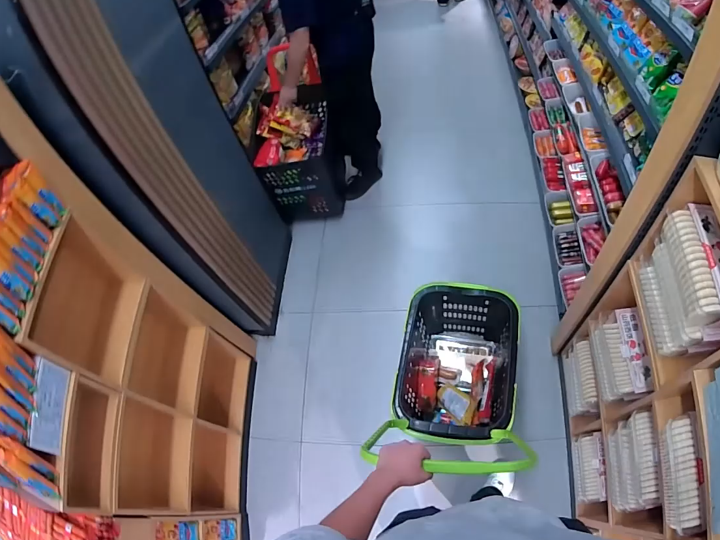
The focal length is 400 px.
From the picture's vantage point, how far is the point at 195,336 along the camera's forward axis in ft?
4.49

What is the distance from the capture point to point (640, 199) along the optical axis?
0.70m

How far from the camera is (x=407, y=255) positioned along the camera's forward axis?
1.97 meters

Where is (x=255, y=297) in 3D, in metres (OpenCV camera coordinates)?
(-0.426, 0.104, 1.588)

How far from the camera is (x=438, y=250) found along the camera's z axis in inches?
76.12

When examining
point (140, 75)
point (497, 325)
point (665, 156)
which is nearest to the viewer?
point (665, 156)

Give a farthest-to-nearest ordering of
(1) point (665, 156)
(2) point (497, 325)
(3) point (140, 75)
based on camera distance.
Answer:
(2) point (497, 325), (3) point (140, 75), (1) point (665, 156)

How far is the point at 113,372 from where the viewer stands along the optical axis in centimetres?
91.3

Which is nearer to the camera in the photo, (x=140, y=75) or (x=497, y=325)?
(x=140, y=75)

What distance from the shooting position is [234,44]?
152.4 cm

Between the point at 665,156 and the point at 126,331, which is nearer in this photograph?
the point at 665,156

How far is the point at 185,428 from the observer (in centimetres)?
119.2

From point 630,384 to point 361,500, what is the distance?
2.465 feet

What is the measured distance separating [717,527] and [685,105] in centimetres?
72.2

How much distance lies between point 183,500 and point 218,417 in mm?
425

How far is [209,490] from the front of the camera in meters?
1.38

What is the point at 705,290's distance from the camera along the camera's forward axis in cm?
50.7

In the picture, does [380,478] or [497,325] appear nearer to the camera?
[380,478]

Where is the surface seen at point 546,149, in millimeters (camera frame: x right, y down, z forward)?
(865, -594, 1705)

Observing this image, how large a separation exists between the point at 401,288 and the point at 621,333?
3.600ft

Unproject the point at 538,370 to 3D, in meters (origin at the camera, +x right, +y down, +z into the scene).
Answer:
(0.690, 0.394, 1.423)

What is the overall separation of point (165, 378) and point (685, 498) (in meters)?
1.56

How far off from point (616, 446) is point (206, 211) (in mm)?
1374
